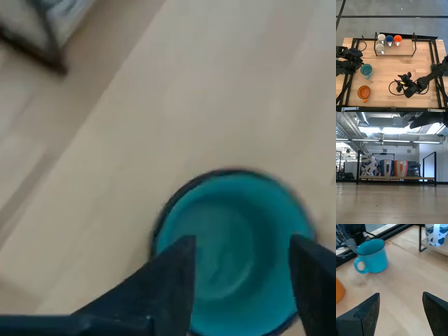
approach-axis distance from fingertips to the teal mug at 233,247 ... 15.7 centimetres
